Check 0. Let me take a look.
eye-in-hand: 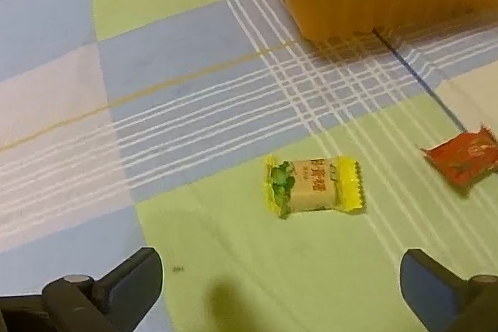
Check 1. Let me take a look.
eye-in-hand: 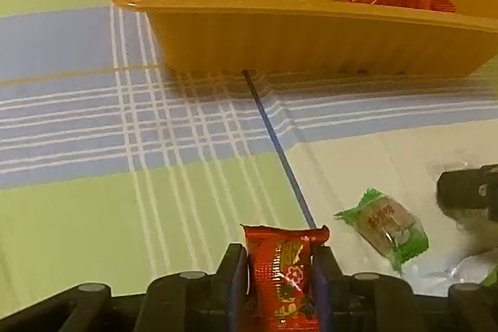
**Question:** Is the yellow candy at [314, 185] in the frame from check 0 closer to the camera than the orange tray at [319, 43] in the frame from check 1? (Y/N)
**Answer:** Y

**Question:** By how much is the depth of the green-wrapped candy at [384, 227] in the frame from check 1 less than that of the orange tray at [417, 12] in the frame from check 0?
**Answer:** 8.4 centimetres

